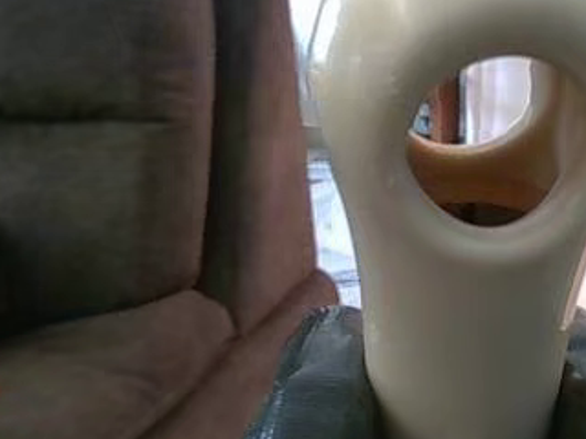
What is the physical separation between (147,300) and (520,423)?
736mm

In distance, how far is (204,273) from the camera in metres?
0.82

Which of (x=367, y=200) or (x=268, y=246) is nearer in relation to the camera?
(x=367, y=200)

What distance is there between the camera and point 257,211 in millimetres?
829

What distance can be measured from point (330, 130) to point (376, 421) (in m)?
0.03

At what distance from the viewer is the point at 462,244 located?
0.198 feet

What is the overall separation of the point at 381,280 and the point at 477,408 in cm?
1.6

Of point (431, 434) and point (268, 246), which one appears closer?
point (431, 434)

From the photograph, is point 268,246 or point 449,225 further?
point 268,246

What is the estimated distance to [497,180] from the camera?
0.07 m

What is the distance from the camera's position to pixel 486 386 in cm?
6.6

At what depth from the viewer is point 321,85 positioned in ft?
0.21

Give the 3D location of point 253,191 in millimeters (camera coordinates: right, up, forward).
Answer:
(-41, 29, 826)

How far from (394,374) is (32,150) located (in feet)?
2.62

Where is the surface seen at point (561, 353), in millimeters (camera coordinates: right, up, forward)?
(26, -13, 69)

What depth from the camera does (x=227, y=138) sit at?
2.688ft

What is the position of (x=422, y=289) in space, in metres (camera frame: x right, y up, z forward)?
(0.011, -0.006, 0.063)

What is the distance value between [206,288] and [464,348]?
75.9 cm

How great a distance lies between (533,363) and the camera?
0.215 ft

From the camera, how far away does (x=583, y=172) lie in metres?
0.06
